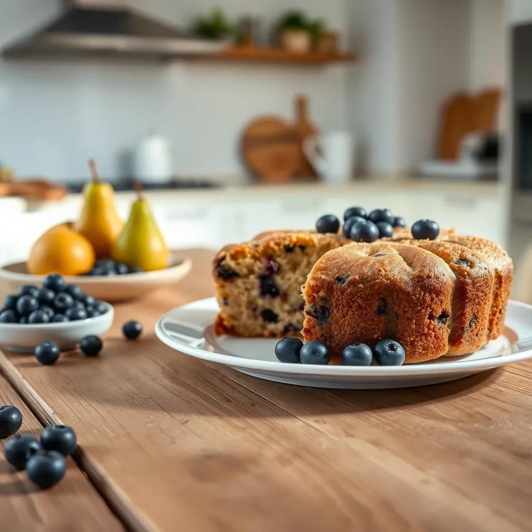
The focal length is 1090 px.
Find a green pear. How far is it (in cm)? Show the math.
Pixel: (141, 240)
Endpoints: (137, 187), (144, 270)
Size in the image = sqrt((144 - 137)^2 + (270 - 187)^2) = 83 px
Real size: about 8.6 cm
Distance = focal length * real size / size in the image = 1090 * 8.6 / 83 = 112.9 cm
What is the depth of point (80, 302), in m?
0.952
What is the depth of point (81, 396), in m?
0.818
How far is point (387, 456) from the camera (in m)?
0.719
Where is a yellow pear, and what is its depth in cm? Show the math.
Pixel: (100, 215)
Endpoints: (91, 159), (103, 256)
Size in the image = sqrt((103 - 91)^2 + (256 - 159)^2) = 98 px
Real size: about 10.3 cm
Distance = focal length * real size / size in the image = 1090 * 10.3 / 98 = 114.6 cm
